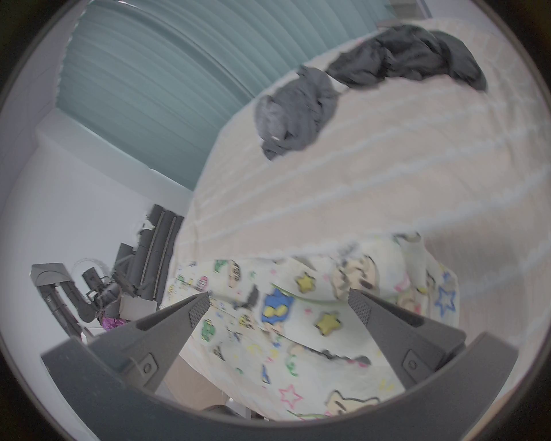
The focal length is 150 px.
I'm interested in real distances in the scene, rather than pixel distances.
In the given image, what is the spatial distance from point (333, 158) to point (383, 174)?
0.09m

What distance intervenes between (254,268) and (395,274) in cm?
19.0

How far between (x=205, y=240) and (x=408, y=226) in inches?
18.23

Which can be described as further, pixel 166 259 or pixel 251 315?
pixel 166 259

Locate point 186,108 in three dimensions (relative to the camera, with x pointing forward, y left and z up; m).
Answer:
(1.144, 0.896, 1.137)

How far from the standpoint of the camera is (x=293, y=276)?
0.535 ft

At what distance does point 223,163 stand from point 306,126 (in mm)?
474

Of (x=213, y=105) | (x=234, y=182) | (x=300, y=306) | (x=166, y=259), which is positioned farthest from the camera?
(x=166, y=259)

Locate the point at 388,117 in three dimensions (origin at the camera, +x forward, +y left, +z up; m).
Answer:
(0.188, -0.200, 0.181)

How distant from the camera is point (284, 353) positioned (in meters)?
0.12

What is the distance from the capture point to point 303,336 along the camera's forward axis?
117 mm

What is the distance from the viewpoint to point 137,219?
150.1cm

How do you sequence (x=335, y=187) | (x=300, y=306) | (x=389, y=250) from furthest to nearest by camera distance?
(x=335, y=187), (x=300, y=306), (x=389, y=250)

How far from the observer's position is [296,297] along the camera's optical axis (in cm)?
14.8

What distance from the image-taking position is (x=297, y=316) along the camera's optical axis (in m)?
0.13

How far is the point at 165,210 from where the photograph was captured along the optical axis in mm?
1784

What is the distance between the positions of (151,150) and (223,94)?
1214 millimetres

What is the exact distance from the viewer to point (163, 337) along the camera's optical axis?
0.04 m

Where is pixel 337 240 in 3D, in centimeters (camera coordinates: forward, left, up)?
(18.0, -8.0, -2.5)

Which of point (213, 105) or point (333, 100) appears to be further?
point (213, 105)

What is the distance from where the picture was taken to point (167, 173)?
6.061 ft

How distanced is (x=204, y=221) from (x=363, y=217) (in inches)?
18.73

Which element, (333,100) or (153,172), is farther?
(153,172)
